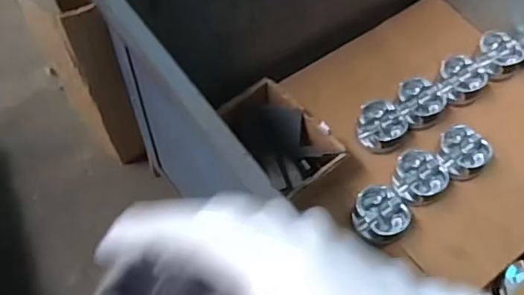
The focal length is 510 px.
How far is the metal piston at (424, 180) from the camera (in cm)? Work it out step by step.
Edges: (391, 177), (450, 177)
Physical size ≈ 9.8 cm
Apparent size = 450 − 391 = 59 px
Distance from the camera = focal length × physical size / apparent size = 510 × 9.8 / 59 = 84.7 cm
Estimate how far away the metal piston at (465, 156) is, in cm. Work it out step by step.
Edges: (442, 132), (478, 171)
Physical size ≈ 9.0 cm
Apparent size = √((478 − 442)² + (171 − 132)²) = 53 px
Distance from the camera = focal length × physical size / apparent size = 510 × 9.0 / 53 = 86.6 cm
